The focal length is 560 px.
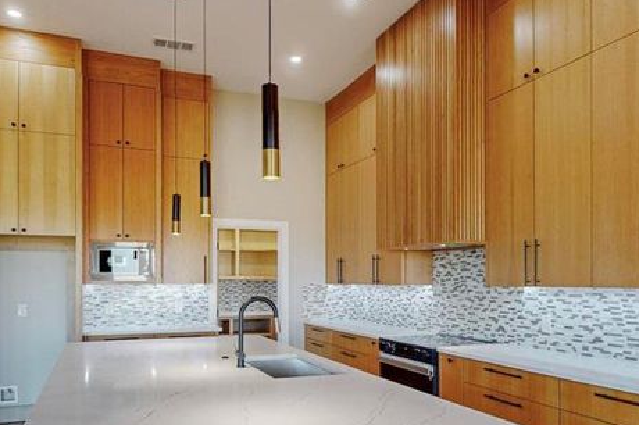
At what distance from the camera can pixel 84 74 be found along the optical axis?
5.44 metres

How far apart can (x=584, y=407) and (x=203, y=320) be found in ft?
13.8

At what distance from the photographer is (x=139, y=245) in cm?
550

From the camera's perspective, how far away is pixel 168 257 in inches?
221

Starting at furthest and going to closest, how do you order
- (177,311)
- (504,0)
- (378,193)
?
(177,311) > (378,193) > (504,0)

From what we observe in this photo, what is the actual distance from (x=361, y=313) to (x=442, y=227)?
2368 millimetres

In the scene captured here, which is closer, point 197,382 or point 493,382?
point 197,382

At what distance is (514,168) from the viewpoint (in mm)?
3585

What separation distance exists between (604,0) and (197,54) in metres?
3.60

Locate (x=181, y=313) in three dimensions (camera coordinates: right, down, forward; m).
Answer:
(-1.43, 1.07, 5.91)

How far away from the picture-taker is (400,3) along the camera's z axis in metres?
4.43

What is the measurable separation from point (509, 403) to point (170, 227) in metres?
3.74

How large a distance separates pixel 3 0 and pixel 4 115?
0.91m

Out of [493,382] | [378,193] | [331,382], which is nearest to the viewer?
[331,382]

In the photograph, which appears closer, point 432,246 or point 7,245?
point 432,246

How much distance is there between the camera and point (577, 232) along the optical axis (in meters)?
3.04

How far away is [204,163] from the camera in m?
3.64

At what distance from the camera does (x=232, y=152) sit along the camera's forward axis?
629cm

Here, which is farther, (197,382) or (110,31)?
(110,31)

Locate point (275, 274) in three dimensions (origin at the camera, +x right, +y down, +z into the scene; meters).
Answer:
(-0.49, 0.73, 6.47)

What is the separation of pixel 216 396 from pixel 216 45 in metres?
3.84

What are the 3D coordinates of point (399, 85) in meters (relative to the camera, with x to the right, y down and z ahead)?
(0.65, -1.00, 4.65)

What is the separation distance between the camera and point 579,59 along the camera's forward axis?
10.3ft
